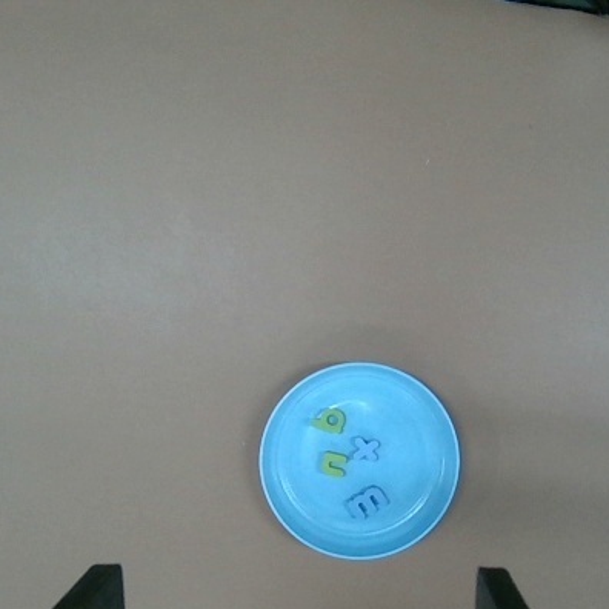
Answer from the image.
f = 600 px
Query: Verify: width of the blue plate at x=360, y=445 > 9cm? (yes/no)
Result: Yes
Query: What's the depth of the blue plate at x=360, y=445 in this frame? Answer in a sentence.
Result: Measured from the camera, the blue plate at x=360, y=445 is 61.7cm away.
